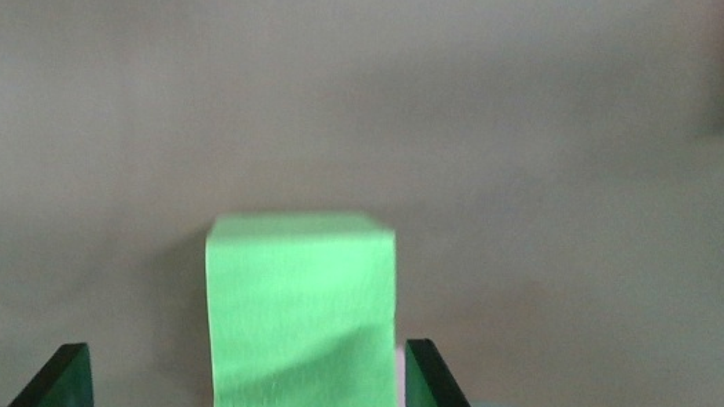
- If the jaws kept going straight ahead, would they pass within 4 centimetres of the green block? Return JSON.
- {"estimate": true}
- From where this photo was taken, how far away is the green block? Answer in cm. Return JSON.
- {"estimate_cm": 16.5}
